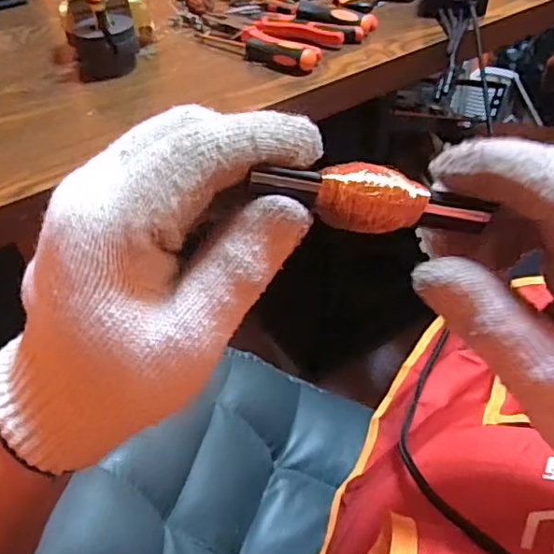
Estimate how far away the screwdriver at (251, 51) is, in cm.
67.5
